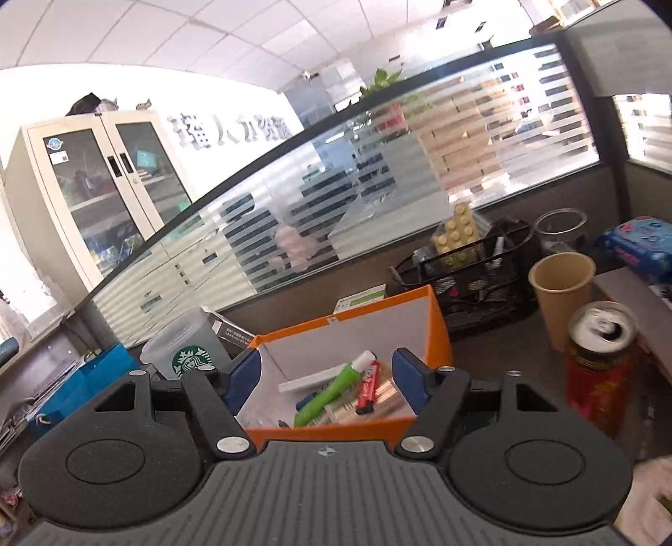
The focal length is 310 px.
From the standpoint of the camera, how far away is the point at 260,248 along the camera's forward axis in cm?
55.6

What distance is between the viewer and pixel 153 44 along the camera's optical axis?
5.356ft

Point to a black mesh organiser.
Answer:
[474,273]

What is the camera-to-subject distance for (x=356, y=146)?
43.5 cm

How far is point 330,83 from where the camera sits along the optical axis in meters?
4.154

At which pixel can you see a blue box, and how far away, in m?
(84, 386), 0.487 m

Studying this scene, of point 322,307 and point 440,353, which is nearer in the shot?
point 440,353

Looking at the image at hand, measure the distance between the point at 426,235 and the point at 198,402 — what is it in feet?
1.447

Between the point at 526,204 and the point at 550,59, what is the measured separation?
0.791ft

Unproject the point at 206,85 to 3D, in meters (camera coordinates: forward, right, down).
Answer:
(2.605, -1.208, -1.983)

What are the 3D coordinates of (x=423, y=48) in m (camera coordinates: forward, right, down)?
(3.794, 1.559, -3.647)

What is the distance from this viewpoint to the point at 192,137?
2.178m

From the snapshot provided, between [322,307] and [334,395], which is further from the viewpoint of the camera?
[322,307]

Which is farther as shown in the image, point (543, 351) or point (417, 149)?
point (417, 149)

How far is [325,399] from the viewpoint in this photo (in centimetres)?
36.0

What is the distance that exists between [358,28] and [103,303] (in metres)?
4.149

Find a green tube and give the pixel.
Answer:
[328,397]

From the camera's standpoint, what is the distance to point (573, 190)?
0.355 m

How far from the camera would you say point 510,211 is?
403 mm

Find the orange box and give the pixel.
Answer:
(437, 331)

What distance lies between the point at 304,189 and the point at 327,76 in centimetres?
468.0
